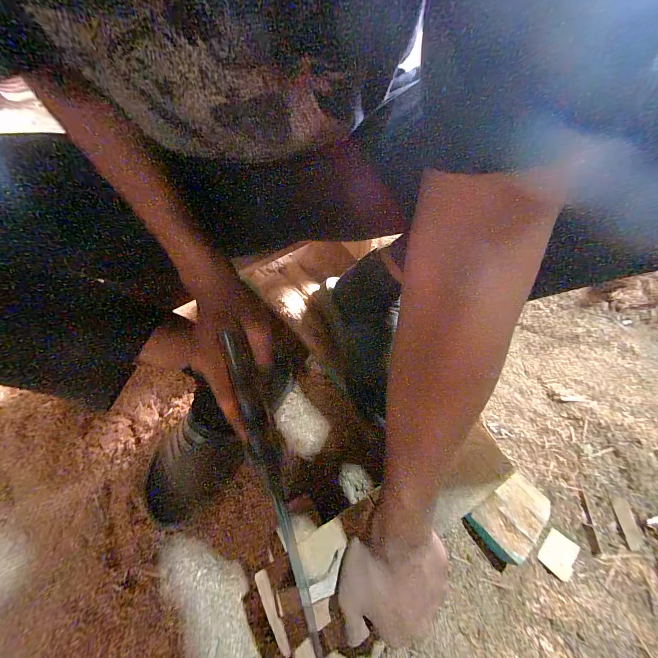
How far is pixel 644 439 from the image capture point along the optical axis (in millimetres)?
410

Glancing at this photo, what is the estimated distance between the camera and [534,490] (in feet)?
1.25

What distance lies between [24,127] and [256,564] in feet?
4.40

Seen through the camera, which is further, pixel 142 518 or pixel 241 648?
pixel 142 518

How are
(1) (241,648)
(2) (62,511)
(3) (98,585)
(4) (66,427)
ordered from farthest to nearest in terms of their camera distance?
(4) (66,427), (2) (62,511), (3) (98,585), (1) (241,648)

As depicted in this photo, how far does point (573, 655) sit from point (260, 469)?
1.251 ft

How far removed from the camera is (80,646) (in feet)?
1.13

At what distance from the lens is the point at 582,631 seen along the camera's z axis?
32.7 centimetres

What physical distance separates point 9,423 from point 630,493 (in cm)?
85.7

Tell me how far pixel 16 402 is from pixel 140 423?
217 mm

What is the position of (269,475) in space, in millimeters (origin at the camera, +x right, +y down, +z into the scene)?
(-81, 201, 436)

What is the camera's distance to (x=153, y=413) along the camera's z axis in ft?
1.55

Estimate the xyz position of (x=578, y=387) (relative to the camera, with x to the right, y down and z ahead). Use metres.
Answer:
(0.366, 0.086, 0.468)

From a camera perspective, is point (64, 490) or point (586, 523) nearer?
point (586, 523)

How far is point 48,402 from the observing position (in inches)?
19.36

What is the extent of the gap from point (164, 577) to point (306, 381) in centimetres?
28.7

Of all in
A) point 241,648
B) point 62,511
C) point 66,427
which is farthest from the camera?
point 66,427

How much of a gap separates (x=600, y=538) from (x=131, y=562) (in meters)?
0.55

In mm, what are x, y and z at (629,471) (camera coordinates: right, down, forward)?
(371, 175, 393)

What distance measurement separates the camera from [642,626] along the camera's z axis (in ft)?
1.07

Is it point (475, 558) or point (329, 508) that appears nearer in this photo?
point (475, 558)

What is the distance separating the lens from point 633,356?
48.3cm

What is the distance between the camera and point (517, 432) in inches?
17.32
